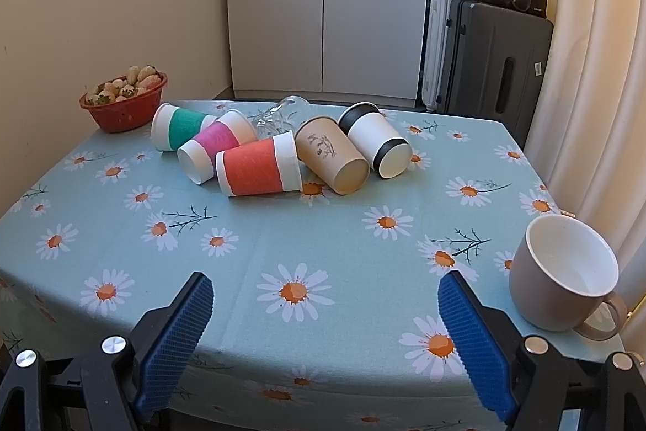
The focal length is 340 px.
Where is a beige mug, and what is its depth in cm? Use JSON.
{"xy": [564, 267], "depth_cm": 26.4}
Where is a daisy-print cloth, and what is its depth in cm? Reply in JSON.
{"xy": [325, 339], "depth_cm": 24.7}
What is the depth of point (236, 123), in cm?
41.8
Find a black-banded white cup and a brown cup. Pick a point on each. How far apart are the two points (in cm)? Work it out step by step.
Black-banded white cup: at (377, 140), depth ≈ 41.1 cm
Brown cup: at (325, 150), depth ≈ 38.9 cm
Gap across the image ≈ 6.6 cm
Depth gap = 41.1 - 38.9 = 2.2 cm
Total distance = sqrt(gap across the image^2 + depth gap^2) = sqrt(6.6^2 + 2.2^2) = 7.0 cm
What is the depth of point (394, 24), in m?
1.504
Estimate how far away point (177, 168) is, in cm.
44.9
